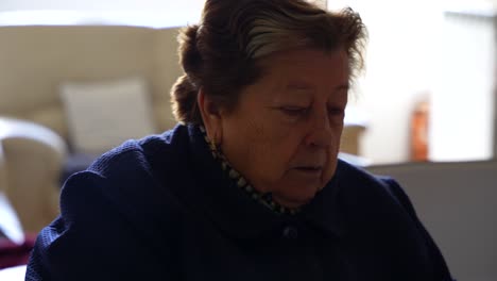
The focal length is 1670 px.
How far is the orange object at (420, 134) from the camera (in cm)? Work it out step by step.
Opposite edges: (420, 101), (418, 161)
Real span ≈ 23.5 cm
Apparent span = sqrt((420 - 418)^2 + (161 - 101)^2) = 60 px
Depth = focal length * real span / apparent span = 1670 * 23.5 / 60 = 654.1 cm
